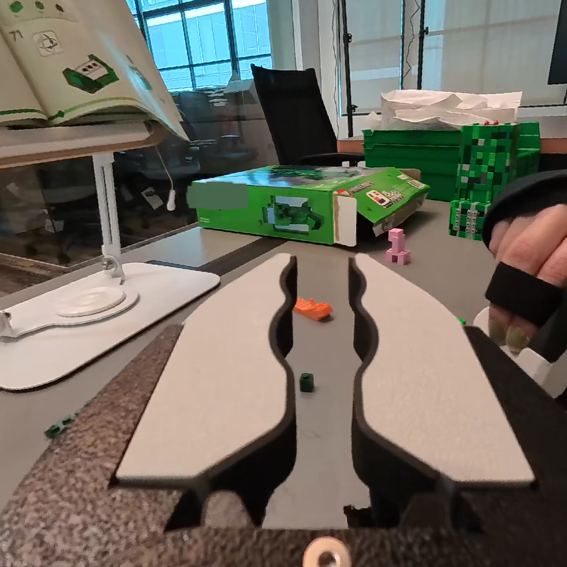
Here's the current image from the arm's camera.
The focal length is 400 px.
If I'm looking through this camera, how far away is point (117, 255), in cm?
47.5 centimeters
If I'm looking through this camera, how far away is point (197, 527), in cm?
6.6 centimeters
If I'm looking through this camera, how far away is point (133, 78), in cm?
39.5 centimeters
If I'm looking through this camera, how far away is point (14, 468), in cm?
23.6 centimeters
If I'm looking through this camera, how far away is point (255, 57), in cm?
470.9 centimeters
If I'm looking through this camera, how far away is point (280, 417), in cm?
7.3 centimeters
